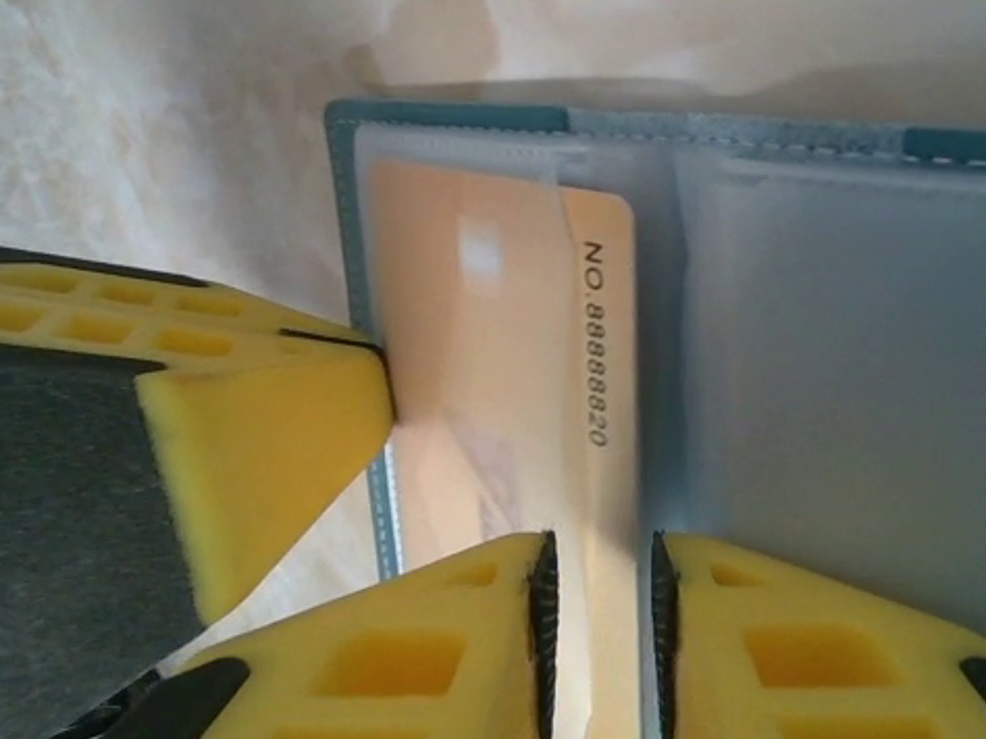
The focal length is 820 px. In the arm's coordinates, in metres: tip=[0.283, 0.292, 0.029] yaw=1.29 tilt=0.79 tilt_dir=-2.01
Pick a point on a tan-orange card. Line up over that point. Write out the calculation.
Tan-orange card: at (502, 275)
Where the gripper would land: (669, 528)
Gap right in the picture ~ -0.033 m
Gap up in the picture ~ 0.025 m
Picture right, in the arm's axes = (cos(yaw), sin(yaw)) = (cos(1.29), sin(1.29)) = (0.277, 0.961)
Picture up, in the arm's axes = (-sin(yaw), cos(yaw)) = (-0.961, 0.277)
Move = gap right * picture right + gap up * picture up = -0.033 * (0.277, 0.961) + 0.025 * (-0.961, 0.277) = (-0.033, -0.025) m
New position = tip + move = (0.283, 0.292) + (-0.033, -0.025) = (0.250, 0.267) m
Length of the move = sqrt((-0.033)**2 + (-0.025)**2) = 0.041 m
Lined up before the move (within 0.02 m)? 0.041 >= 0.02, so no
